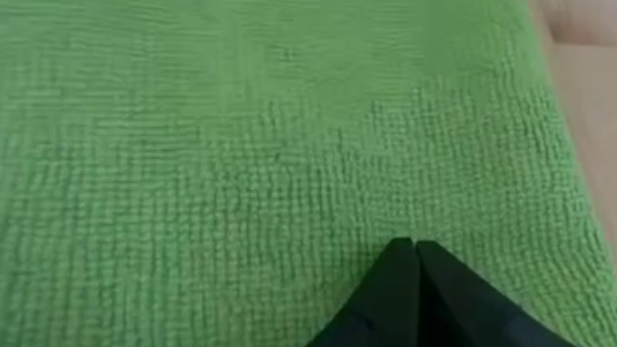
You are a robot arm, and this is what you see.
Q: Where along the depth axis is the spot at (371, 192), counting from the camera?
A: The spot at (371, 192) sits about 115 millimeters away.
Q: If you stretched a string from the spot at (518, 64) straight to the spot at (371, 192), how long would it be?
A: Around 59 millimeters, point to point.
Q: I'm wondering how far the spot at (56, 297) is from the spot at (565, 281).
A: roughly 104 millimeters
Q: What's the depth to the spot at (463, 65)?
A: Its depth is about 133 millimeters.
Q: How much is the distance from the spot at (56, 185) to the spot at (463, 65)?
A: About 97 millimeters apart.
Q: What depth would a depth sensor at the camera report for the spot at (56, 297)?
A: Estimated at 99 millimeters.
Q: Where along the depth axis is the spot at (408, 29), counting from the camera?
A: Approximately 134 millimeters.
